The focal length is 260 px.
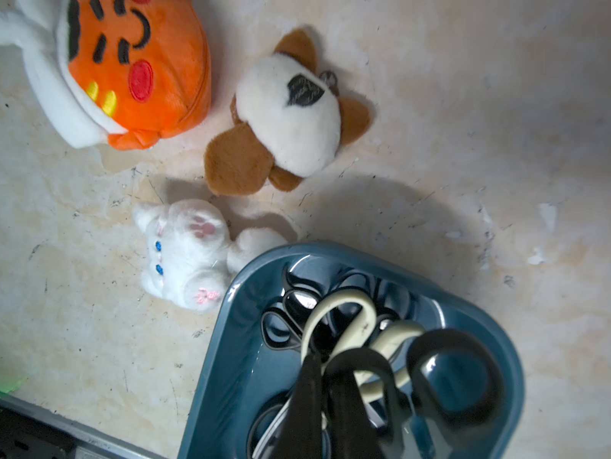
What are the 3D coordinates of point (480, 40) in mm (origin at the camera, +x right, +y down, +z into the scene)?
(114, -114, 160)

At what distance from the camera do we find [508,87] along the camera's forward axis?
0.162 metres

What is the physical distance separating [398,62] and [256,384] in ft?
0.826

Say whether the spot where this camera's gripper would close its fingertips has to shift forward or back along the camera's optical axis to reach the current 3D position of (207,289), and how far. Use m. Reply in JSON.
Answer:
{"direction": "forward", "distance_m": 0.073}

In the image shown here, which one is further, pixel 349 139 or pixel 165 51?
pixel 349 139

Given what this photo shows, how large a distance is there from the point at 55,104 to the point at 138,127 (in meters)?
0.036

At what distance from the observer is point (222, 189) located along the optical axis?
0.159 meters

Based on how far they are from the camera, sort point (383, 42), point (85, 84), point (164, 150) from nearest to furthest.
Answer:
point (85, 84), point (383, 42), point (164, 150)

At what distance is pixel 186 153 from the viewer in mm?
199

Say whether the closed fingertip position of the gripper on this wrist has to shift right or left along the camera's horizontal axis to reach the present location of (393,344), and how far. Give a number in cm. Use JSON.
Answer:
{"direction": "right", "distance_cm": 4.9}

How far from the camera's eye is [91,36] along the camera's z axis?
0.439 ft

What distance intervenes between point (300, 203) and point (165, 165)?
0.357 feet

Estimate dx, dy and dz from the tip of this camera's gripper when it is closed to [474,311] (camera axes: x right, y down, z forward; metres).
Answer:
(0.078, -0.012, 0.027)

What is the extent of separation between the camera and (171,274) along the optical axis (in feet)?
0.549

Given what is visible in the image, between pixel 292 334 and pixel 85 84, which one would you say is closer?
pixel 85 84

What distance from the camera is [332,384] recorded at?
0.077 meters

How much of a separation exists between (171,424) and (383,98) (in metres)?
0.310

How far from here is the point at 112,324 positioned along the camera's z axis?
0.763 feet

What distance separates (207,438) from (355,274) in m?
0.148

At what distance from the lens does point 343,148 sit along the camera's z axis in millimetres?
180

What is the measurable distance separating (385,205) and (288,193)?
7.1 cm

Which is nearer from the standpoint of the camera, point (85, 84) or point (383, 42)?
point (85, 84)

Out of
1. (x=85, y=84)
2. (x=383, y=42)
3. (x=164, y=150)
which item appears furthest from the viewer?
(x=164, y=150)

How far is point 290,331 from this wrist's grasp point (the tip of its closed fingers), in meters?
0.104

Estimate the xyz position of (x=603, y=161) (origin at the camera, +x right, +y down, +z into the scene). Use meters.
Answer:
(0.198, -0.042, 0.160)

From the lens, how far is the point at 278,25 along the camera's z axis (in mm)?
177

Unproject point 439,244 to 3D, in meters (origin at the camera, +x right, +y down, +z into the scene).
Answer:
(0.098, 0.010, 0.182)
